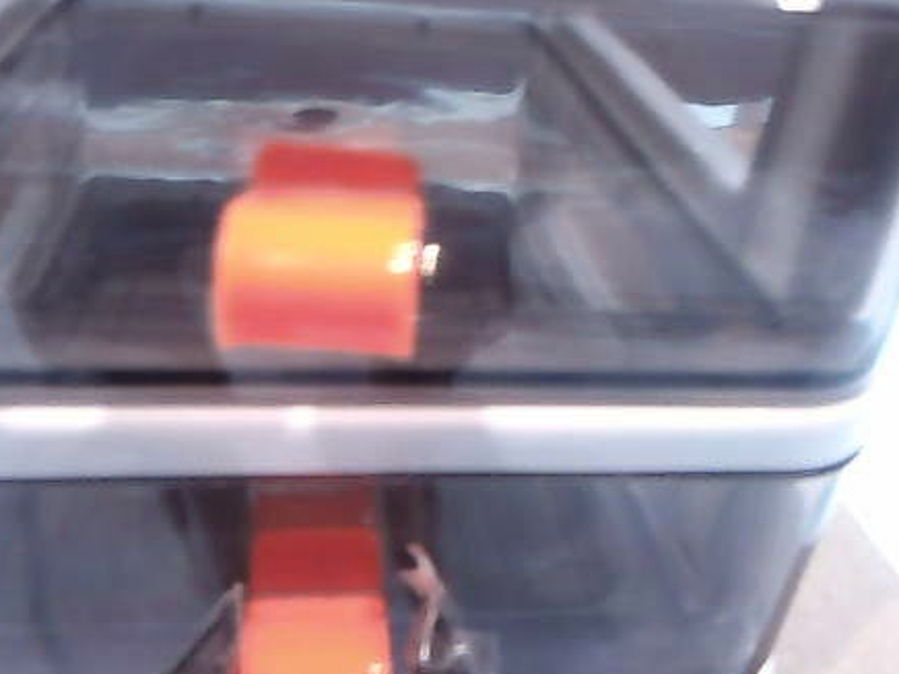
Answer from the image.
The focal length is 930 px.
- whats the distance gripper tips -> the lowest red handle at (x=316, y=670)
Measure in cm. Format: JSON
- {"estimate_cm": 0.4}
